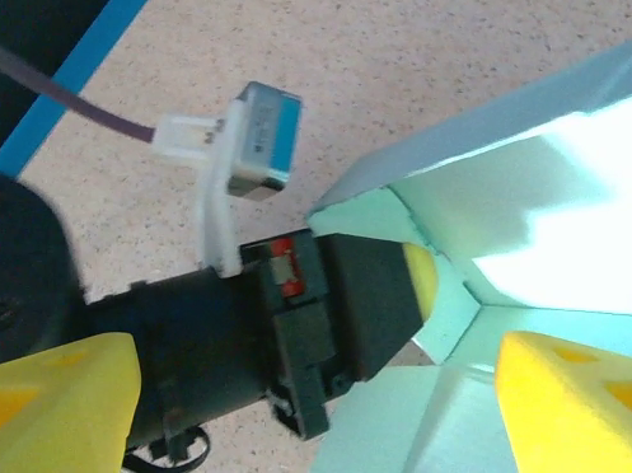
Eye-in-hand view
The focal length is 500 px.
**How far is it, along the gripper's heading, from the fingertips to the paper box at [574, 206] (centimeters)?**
7.8

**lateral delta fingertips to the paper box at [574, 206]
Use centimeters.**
8.9 to the right

